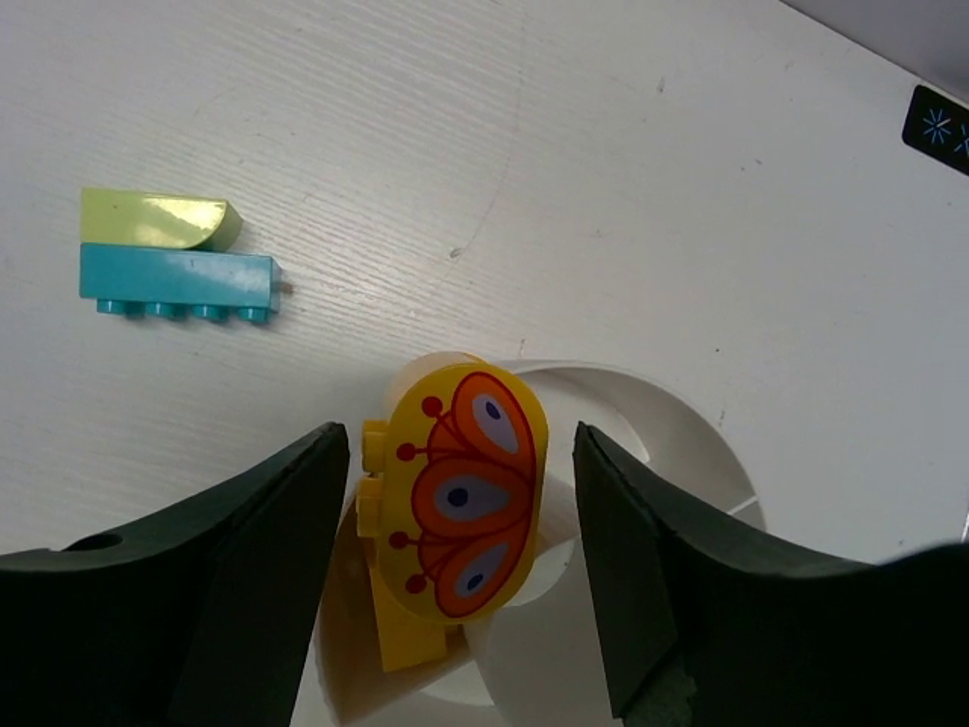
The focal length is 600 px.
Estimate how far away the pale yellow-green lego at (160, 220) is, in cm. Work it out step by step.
Real size ≈ 1.9 cm
Opposite edges: (158, 248), (163, 195)
Size in pixels = √((163 − 158)² + (248 − 195)²) = 53 px
Distance from the camera = focal length × real size ÷ size in pixels = 600 × 1.9 ÷ 53 = 21.5 cm
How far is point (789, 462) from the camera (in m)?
0.308
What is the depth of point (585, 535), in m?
0.133
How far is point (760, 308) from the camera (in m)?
0.301
